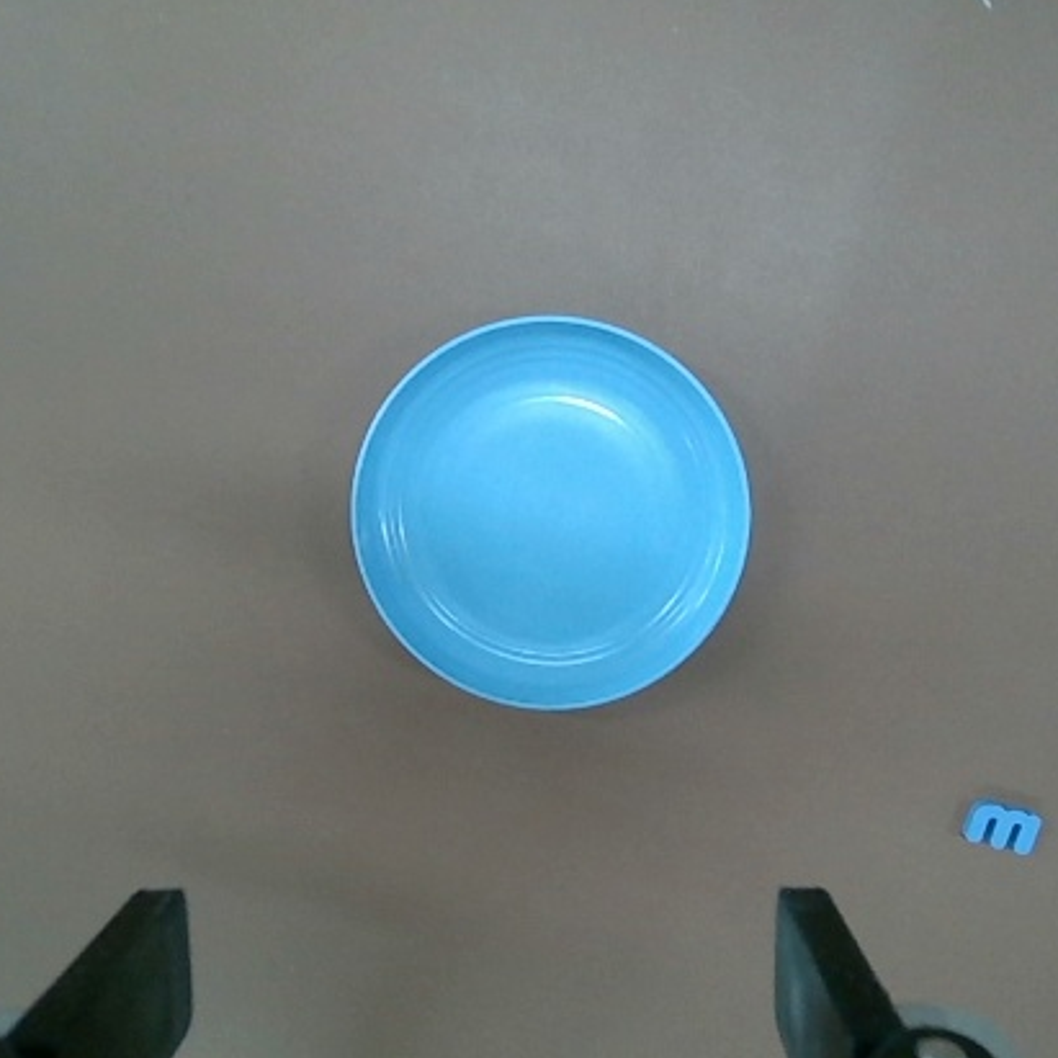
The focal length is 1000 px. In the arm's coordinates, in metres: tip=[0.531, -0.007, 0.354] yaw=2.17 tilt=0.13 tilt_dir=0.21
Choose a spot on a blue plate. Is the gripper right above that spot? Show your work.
Blue plate: pixel (552, 513)
Spot straight below the gripper: (563, 509)
Error right in the image ~ -0.005 m
Error up in the image ~ -0.002 m
Image right, in the arm's axes = (cos(yaw), sin(yaw)) = (cos(2.17), sin(2.17)) = (-0.564, 0.826)
Image up, in the arm's axes = (-sin(yaw), cos(yaw)) = (-0.826, -0.564)
Move = error right * image right + error up * image up = -0.005 * (-0.564, 0.826) + (-0.002) * (-0.826, -0.564) = (0.004, -0.003) m
Target = tip + move = (0.531, -0.007) + (0.004, -0.003) = (0.535, -0.010) m
Length of the move = sqrt(0.004**2 + (-0.003)**2) = 0.005 m
Lined up (within 0.02 m)? 0.005 < 0.02, so yes
